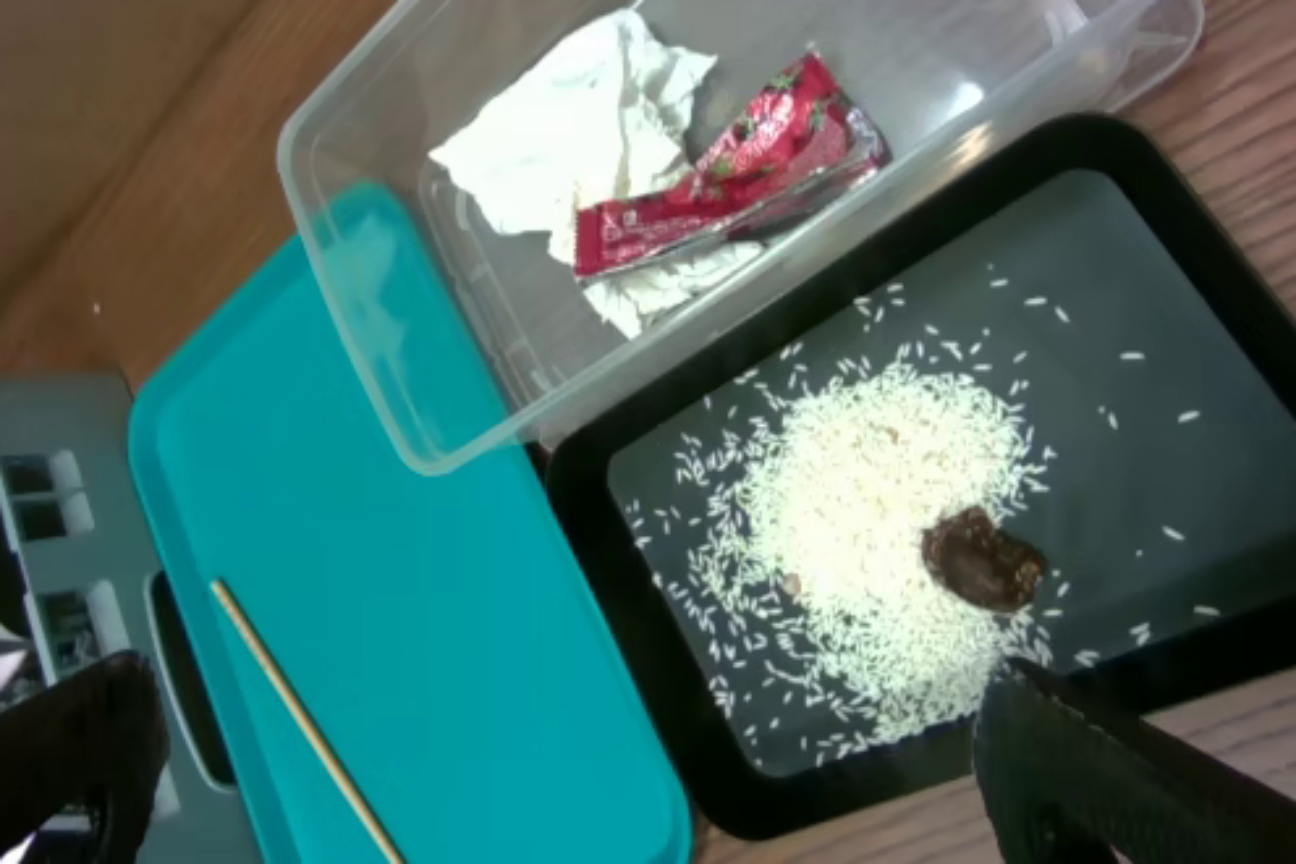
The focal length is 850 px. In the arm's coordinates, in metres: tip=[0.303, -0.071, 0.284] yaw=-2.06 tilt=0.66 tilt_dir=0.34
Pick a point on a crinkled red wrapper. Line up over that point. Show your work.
Crinkled red wrapper: pixel (802, 147)
Going straight down, the gripper lands at: (920, 479)
Offset right in the picture ≈ -0.044 m
Offset up in the picture ≈ 0.136 m
Picture right, in the arm's axes = (cos(yaw), sin(yaw)) = (cos(-2.06), sin(-2.06)) = (-0.470, -0.883)
Picture up, in the arm's axes = (-sin(yaw), cos(yaw)) = (0.883, -0.470)
Move = offset right · picture right + offset up · picture up = -0.044 · (-0.470, -0.883) + 0.136 · (0.883, -0.470) = (0.141, -0.025) m
Target = tip + move = (0.303, -0.071) + (0.141, -0.025) = (0.444, -0.096) m
Distance to move = √(0.141² + (-0.025)²) = 0.143 m
Lined up already (within 0.02 m)? 0.143 ≥ 0.02, so no
